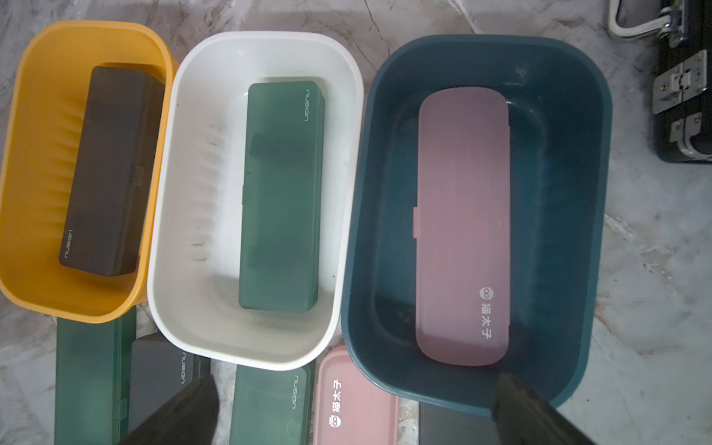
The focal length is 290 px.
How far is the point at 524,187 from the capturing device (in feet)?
0.83

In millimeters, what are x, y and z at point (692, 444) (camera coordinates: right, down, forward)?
(270, 166, 233)

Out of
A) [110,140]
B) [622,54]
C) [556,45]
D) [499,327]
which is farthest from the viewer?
[110,140]

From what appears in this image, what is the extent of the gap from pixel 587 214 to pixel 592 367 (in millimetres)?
136

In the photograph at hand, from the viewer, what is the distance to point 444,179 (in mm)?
247

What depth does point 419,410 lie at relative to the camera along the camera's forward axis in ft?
0.82

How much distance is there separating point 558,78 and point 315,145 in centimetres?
19.4

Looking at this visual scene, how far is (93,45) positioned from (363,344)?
37.0cm

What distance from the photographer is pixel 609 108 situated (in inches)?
7.61

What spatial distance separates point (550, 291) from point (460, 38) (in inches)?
7.44

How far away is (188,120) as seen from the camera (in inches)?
10.22

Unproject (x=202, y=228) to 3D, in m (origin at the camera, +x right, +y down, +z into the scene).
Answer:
(-0.151, 0.005, 0.288)

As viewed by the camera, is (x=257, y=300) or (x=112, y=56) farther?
(x=112, y=56)

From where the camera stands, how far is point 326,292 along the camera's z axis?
0.924 feet

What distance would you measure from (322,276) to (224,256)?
0.345ft

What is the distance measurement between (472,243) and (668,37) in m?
0.22

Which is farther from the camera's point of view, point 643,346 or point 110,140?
point 110,140

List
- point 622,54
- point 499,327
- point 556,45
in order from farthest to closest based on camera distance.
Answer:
point 622,54 → point 499,327 → point 556,45

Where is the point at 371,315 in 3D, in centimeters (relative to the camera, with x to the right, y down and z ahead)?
(1.3, 7.8, 26.4)

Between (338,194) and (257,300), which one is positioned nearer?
(257,300)

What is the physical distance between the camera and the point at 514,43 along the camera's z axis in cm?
20.5

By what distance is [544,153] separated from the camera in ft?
0.82

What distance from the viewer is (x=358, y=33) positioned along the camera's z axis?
0.29 meters
